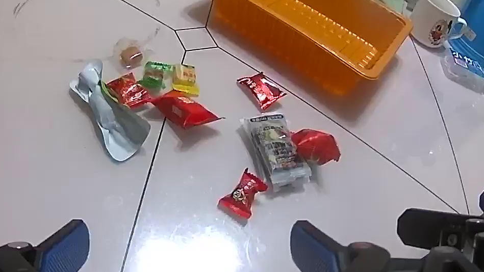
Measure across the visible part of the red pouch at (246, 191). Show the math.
Actual size ≈ 4.0 cm
Endpoints: (231, 213), (257, 176)
Apparent size = sqrt((257 - 231)^2 + (213 - 176)^2) = 45 px
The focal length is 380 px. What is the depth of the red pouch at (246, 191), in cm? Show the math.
Depth = focal length * actual size / apparent size = 380 * 4.0 / 45 = 33.8 cm
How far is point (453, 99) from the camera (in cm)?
50.5
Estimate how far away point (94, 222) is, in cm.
31.5
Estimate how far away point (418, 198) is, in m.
0.38
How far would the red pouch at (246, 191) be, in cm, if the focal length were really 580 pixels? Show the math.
Depth = focal length * actual size / apparent size = 580 * 4.0 / 45 = 51.6 cm
